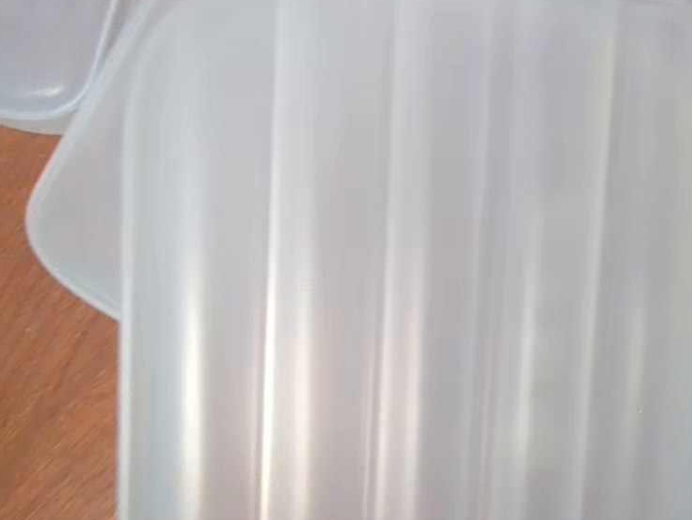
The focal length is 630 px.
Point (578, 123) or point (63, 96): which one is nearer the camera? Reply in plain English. Of the two, point (578, 123) and point (63, 96), the one nearest the camera is point (578, 123).
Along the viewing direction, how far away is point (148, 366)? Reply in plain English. From where the picture was taken, point (148, 366) is about 0.077 metres away.
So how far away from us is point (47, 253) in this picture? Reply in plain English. Along the camera's viewing axis, point (47, 253) is 0.225 metres out.
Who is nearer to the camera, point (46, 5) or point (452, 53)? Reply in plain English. From the camera's viewpoint, the closer of point (46, 5) and point (452, 53) is point (452, 53).
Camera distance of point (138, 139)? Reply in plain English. Measured from the camera, point (138, 139) is 0.084 metres away.
